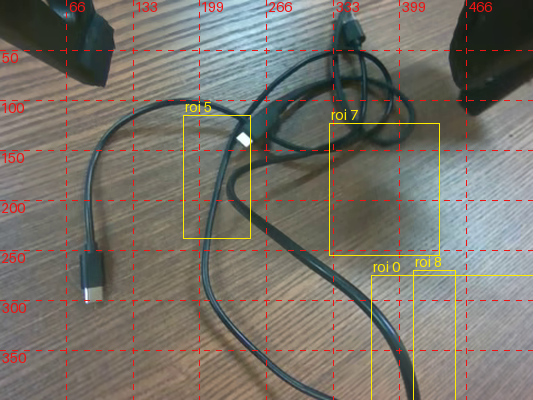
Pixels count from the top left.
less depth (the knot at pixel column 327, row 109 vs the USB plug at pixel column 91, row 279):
USB plug
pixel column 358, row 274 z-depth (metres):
0.204
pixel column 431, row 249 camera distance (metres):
0.220
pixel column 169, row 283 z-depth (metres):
0.180
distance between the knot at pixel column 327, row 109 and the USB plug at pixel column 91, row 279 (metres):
0.166
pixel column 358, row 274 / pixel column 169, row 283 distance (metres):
0.103
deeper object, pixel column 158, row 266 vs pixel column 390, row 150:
pixel column 390, row 150
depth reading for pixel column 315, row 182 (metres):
0.215
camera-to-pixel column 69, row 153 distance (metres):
0.188
